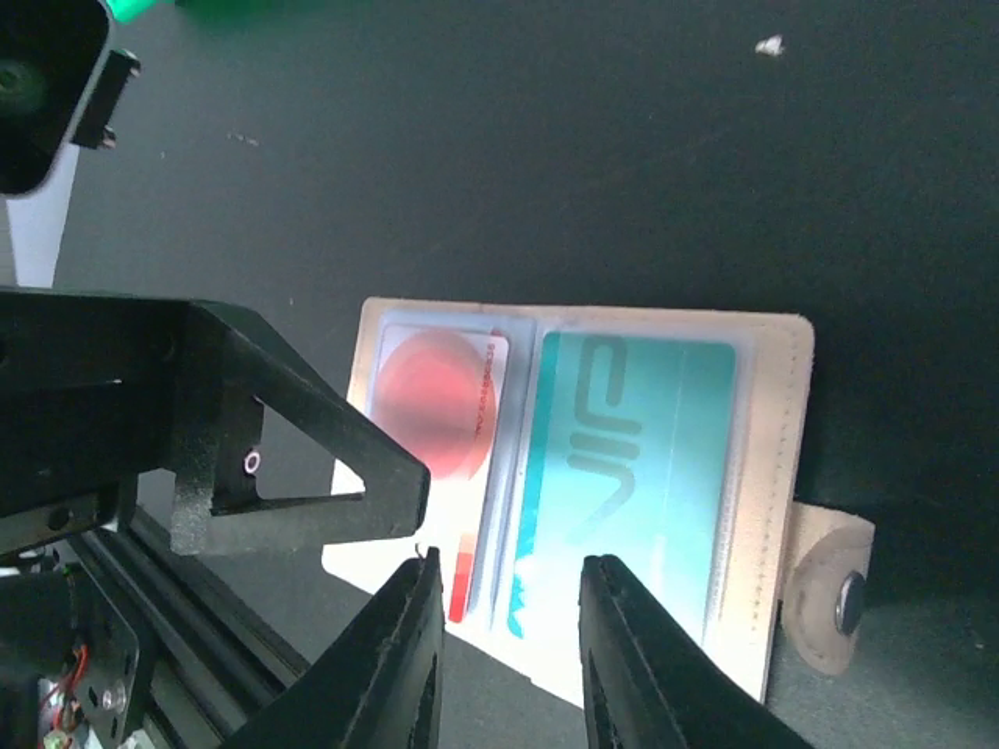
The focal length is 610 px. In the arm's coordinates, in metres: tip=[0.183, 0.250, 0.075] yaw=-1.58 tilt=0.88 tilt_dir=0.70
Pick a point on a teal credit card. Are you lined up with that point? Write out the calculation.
Teal credit card: at (632, 412)
Where the gripper would land if it went straight down: (678, 553)
Gap right in the picture: about -0.009 m
Gap up in the picture: about 0.034 m
Picture right, in the arm's axes = (cos(yaw), sin(yaw)) = (cos(-1.58), sin(-1.58)) = (-0.009, -1.000)
Picture up, in the arm's axes = (-sin(yaw), cos(yaw)) = (1.000, -0.009)
Move = gap right * picture right + gap up * picture up = -0.009 * (-0.009, -1.000) + 0.034 * (1.000, -0.009) = (0.034, 0.009) m
Goal = tip + move = (0.183, 0.250) + (0.034, 0.009) = (0.217, 0.259) m
Distance to move = sqrt(0.034^2 + 0.009^2) = 0.035 m
Lined up (within 0.02 m)? 0.035 >= 0.02, so no
